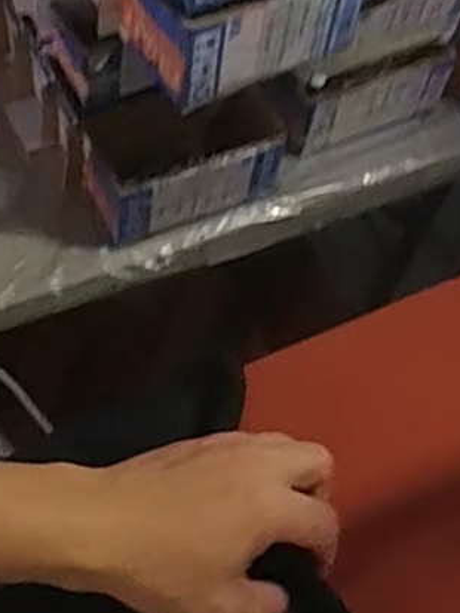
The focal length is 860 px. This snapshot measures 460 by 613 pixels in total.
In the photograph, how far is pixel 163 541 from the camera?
380 mm

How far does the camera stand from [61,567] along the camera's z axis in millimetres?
373

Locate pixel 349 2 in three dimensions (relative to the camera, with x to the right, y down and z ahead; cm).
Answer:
(8.5, -22.0, 62.4)

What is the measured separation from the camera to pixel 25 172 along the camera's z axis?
77.9 cm

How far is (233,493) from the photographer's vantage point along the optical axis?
0.398 meters

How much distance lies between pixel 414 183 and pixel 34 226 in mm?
374

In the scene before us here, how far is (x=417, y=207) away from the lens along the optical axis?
108.8 centimetres

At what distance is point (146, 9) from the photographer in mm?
599

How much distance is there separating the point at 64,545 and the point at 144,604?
0.047 meters

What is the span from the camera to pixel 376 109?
827mm

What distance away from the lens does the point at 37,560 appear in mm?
369

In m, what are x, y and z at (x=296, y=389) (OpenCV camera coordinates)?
(0.040, 0.051, 0.547)

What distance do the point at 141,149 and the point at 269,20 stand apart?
0.756ft

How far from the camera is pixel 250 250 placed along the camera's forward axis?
0.814m

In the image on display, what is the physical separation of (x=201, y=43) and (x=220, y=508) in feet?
1.042

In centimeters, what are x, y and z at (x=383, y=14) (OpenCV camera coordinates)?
(12.9, -25.0, 74.1)
